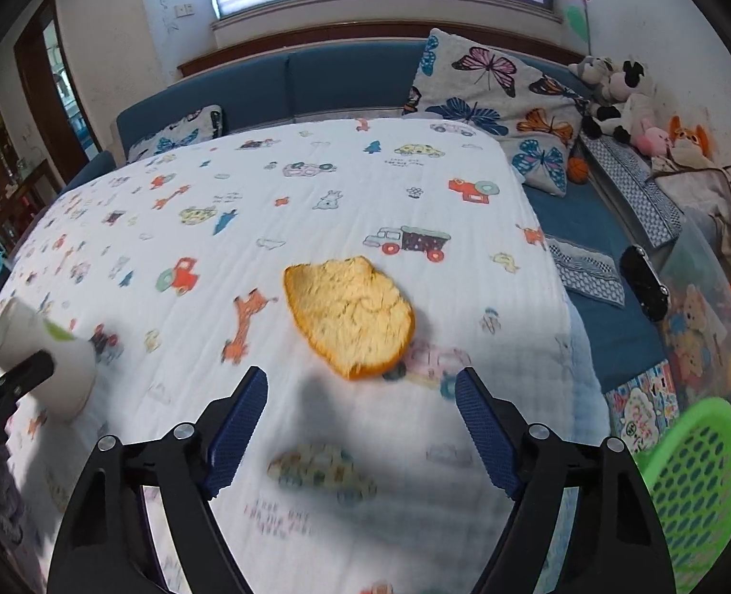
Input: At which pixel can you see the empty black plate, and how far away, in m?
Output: no empty black plate in this image
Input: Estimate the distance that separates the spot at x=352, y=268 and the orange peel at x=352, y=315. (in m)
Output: 0.031 m
